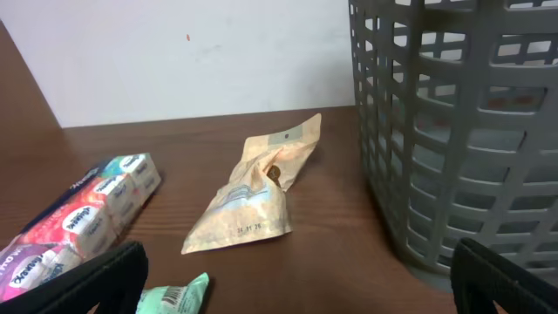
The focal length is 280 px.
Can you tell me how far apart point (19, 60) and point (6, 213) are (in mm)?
357

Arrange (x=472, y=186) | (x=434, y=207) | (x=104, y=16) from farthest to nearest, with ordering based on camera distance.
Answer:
(x=104, y=16)
(x=434, y=207)
(x=472, y=186)

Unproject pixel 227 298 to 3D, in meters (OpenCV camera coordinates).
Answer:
(-0.050, 0.133, 0.267)

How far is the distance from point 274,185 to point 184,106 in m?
0.403

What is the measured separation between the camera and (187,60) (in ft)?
1.906

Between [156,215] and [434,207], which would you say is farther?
[156,215]

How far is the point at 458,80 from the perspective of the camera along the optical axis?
141mm

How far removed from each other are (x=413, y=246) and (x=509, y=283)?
20.9 cm

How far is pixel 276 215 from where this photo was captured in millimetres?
305

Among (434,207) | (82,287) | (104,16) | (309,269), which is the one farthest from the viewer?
(104,16)

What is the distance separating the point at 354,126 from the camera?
53.6 cm

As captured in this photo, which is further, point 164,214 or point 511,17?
point 164,214

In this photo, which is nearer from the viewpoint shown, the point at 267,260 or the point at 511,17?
the point at 511,17

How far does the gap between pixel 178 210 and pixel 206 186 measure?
0.057 meters

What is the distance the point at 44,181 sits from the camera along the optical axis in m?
0.477

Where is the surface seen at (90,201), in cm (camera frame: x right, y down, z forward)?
(-21.2, 4.9, 31.3)

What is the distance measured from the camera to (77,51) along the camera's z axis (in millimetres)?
578

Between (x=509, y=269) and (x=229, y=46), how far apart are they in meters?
0.576

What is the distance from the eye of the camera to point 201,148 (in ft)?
1.715

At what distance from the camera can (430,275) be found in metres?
0.259

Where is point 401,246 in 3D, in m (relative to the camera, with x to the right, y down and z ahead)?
(0.115, 0.085, 0.269)

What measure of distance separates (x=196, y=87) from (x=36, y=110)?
1.188ft

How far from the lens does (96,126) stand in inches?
26.04
